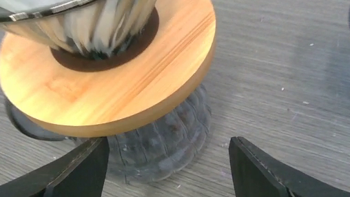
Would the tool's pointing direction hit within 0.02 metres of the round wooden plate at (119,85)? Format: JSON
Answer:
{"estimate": false}
